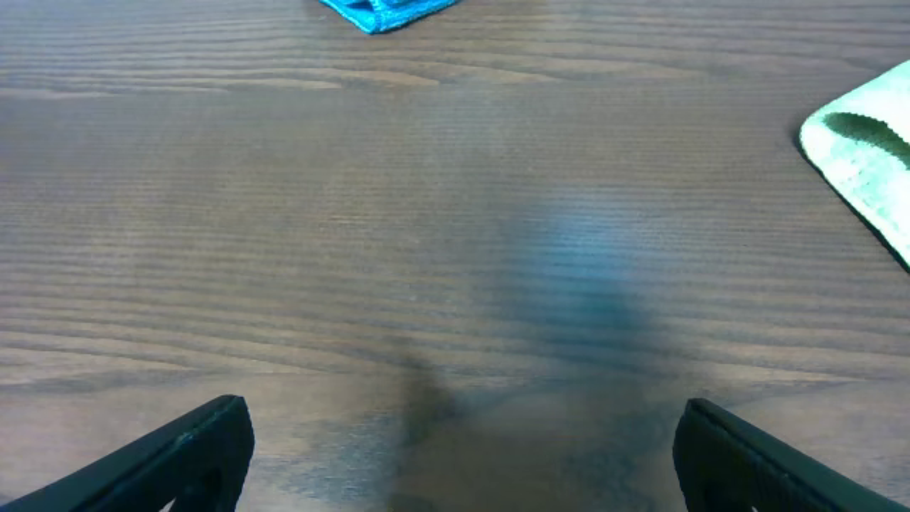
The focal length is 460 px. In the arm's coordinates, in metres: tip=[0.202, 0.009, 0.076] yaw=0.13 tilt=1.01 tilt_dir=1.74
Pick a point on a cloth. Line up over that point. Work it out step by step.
Cloth: pixel (855, 134)
Spot straight below the gripper: (471, 474)
Gap right in the image: about 0.190 m
Gap up in the image: about 0.150 m
Image right, in the arm's axes = (cos(yaw), sin(yaw)) = (cos(0.13), sin(0.13)) = (0.992, 0.130)
Image up, in the arm's axes = (-sin(yaw), cos(yaw)) = (-0.130, 0.992)
Move = gap right * image right + gap up * image up = 0.190 * (0.992, 0.130) + 0.150 * (-0.130, 0.992) = (0.169, 0.173) m
New position = tip + move = (0.202, 0.009) + (0.169, 0.173) = (0.371, 0.182) m
Distance to move = sqrt(0.169^2 + 0.173^2) = 0.242 m
Lined up before moving (within 0.02 m)? 0.242 >= 0.02, so no
